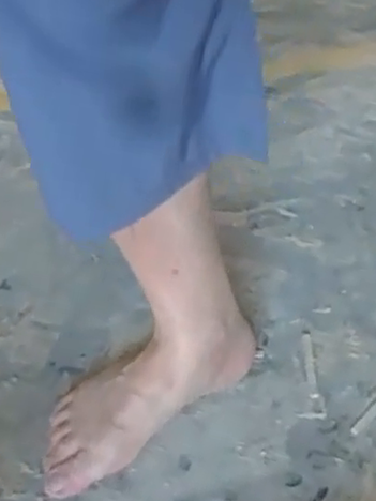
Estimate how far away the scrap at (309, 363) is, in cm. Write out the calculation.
Opposite edges: (305, 332), (312, 394)
Physical size ≈ 6.7 cm
Size in pixels = √((312 - 305)² + (394 - 332)²) = 62 px
Focal length ≈ 720 px
Distance from the camera = focal length × physical size / size in pixels = 720 × 6.7 / 62 = 77.8 cm
